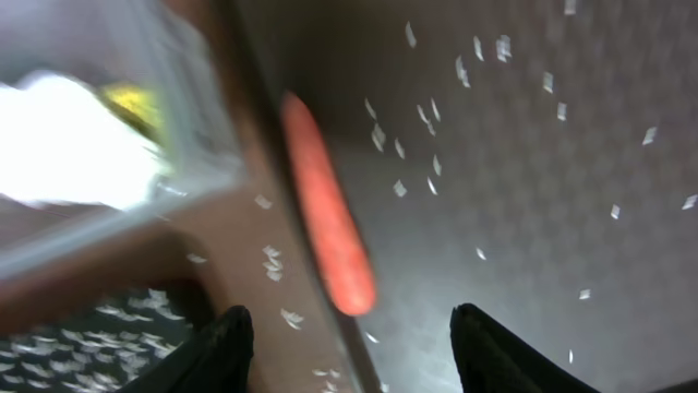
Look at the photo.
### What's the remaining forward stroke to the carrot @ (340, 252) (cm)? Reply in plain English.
Approx. 10.0 centimetres.

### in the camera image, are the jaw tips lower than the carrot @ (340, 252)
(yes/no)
Yes.

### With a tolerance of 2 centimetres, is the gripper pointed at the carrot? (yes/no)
no

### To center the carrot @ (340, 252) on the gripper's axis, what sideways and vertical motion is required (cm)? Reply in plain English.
Move the gripper 0.6 centimetres to the left and 4.7 centimetres down.

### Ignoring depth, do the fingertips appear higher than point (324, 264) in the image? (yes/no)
No.

